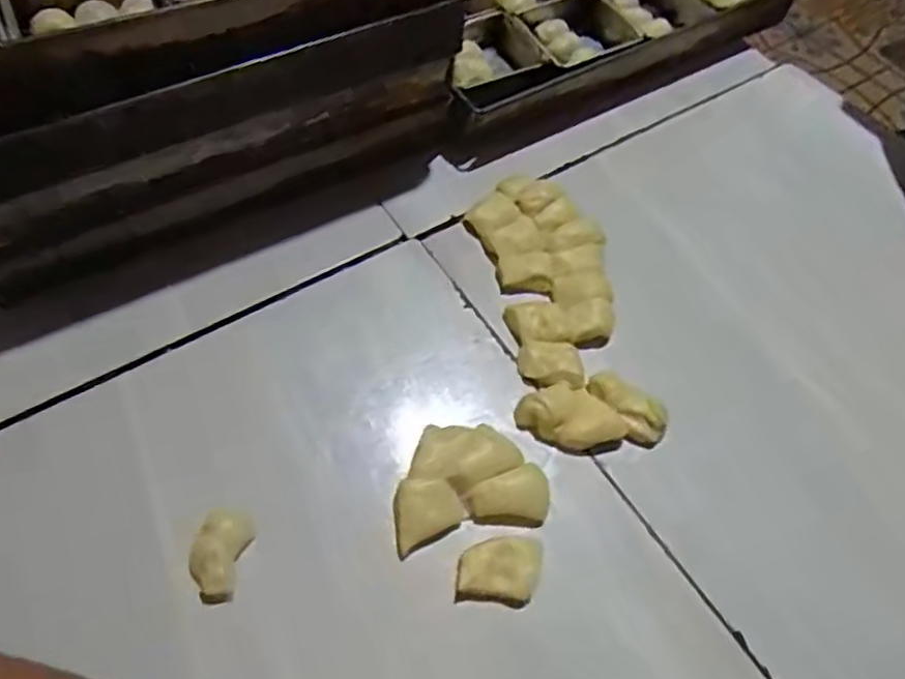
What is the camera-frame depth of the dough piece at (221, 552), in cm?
44.0
